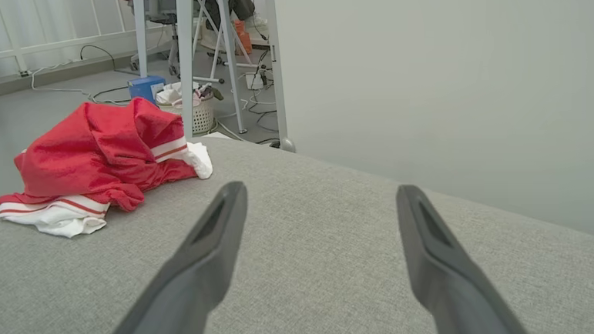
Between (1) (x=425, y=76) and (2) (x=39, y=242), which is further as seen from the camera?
(1) (x=425, y=76)

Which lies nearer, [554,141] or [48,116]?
[554,141]

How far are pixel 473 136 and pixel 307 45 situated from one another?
353 mm

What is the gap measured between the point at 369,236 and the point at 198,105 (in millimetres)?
1324

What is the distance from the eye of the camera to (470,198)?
62.0cm

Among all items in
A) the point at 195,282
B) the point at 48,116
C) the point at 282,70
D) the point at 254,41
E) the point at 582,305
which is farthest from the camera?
the point at 254,41

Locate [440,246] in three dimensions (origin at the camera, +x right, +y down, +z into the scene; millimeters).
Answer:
(31, 17, 82)

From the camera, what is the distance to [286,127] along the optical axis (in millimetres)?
870

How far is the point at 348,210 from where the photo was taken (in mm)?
383

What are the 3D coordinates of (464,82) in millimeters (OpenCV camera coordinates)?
(250, -126, 554)

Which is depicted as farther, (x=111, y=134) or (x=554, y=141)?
(x=554, y=141)

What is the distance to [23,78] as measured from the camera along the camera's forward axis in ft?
8.541

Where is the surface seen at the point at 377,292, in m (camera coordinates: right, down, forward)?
(0.059, 0.093, 0.278)

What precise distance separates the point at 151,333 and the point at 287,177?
1.293ft

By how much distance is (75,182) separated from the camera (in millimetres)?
379

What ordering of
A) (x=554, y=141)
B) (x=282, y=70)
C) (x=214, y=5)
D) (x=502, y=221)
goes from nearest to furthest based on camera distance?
1. (x=502, y=221)
2. (x=554, y=141)
3. (x=282, y=70)
4. (x=214, y=5)

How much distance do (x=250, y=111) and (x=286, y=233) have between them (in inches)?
61.69

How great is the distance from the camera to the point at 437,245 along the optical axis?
0.082 meters

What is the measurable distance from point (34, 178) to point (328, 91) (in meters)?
0.512

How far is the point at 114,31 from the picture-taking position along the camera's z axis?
2955 mm

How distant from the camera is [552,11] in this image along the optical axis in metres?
0.444

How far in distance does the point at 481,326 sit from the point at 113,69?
3.332 meters

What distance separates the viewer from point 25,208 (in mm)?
427
